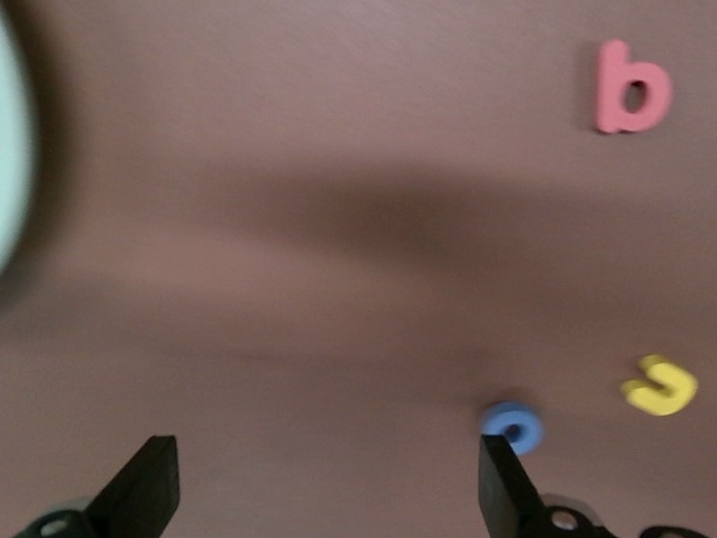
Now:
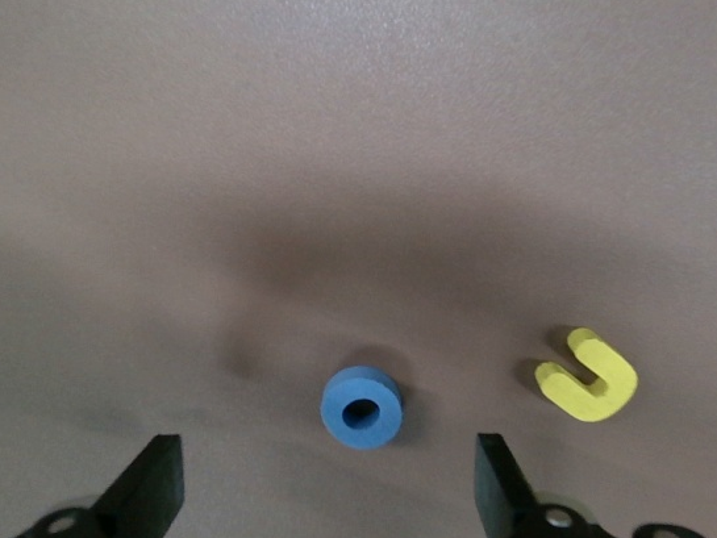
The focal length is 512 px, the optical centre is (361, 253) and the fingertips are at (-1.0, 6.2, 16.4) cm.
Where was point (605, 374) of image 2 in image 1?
[672, 384]
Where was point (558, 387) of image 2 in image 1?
[640, 396]
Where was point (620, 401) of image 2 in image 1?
[684, 400]
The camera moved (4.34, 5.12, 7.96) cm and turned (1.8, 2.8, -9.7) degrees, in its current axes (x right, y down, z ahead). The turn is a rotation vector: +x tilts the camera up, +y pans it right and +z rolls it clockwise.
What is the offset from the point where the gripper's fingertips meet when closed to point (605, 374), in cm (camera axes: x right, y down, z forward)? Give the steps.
Match in image 1: (672, 384)
Lens distortion: small
With the camera's turn undone = (672, 384) rotated by (-1.8, -2.8, 9.7) degrees = (615, 445)
Parallax in y = 445 - 374 = 71 px
Pixels from centre = 445 - 253 = 192 px
Depth = (focal length × move down - pixels from centre × move ahead) / parallax = (512 × 5.12 - 192 × 7.96) / 71 = (2621.44 - 1528.32) / 71 = 1093.12 / 71 = 15.4 cm
Right of the camera = (x - centre x) × depth / focal length = (605 - 361) × 15.4 / 512 = 7.3 cm
Down from the camera = (y - centre y) × depth / focal length = (374 - 253) × 15.4 / 512 = 3.6 cm
Offset = (right, down, depth) - fingertips = (7.3, 3.6, 15.4) - (-1.0, 6.2, 16.4) = (8.3, -2.6, -1.0) cm
Is that point where the fingertips would close? no
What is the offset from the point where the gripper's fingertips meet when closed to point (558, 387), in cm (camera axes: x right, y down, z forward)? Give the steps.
Match in image 1: (640, 396)
Lens distortion: small
With the camera's turn undone = (640, 396) rotated by (-1.8, -2.8, 9.7) degrees = (582, 452)
Parallax in y = 452 - 387 = 65 px
Pixels from centre = 452 - 253 = 199 px
Depth = (focal length × move down - pixels from centre × move ahead) / parallax = (512 × 5.12 - 199 × 7.96) / 65 = (2621.44 - 1584.04) / 65 = 1037.4 / 65 = 16.0 cm
Right of the camera = (x - centre x) × depth / focal length = (558 - 361) × 16.0 / 512 = 6.2 cm
Down from the camera = (y - centre y) × depth / focal length = (387 - 253) × 16.0 / 512 = 4.2 cm
Offset = (right, down, depth) - fingertips = (6.2, 4.2, 16.0) - (-1.0, 6.2, 16.4) = (7.2, -2.0, -0.4) cm
Is that point where the fingertips would close? no
